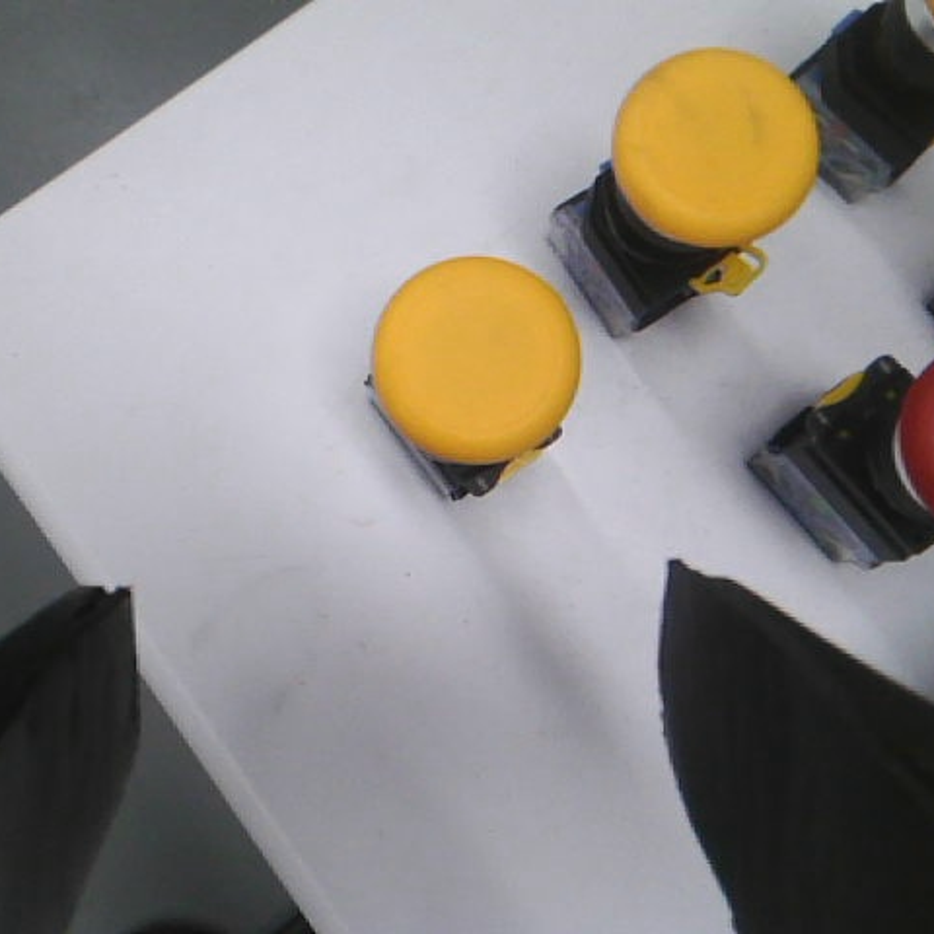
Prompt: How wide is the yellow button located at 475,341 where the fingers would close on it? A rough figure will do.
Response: 4 centimeters.

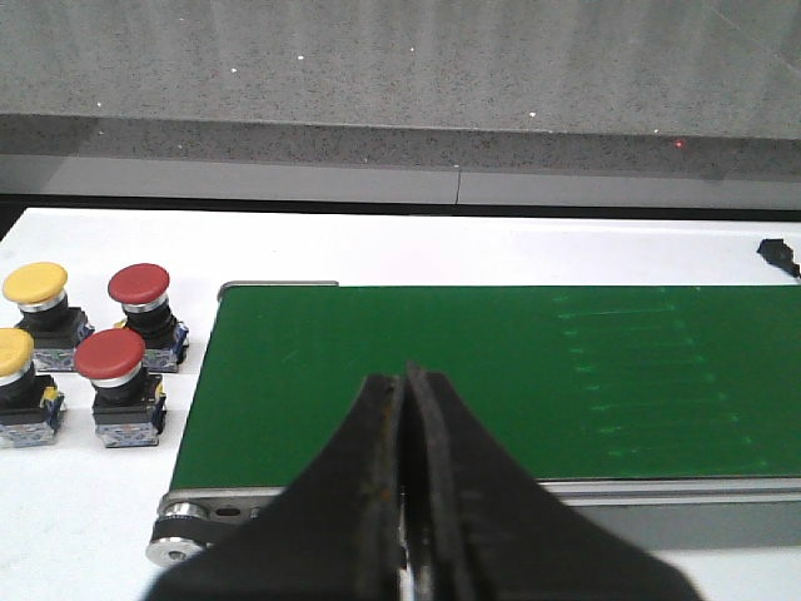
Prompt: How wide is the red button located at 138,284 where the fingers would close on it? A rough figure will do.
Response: 4 centimeters.

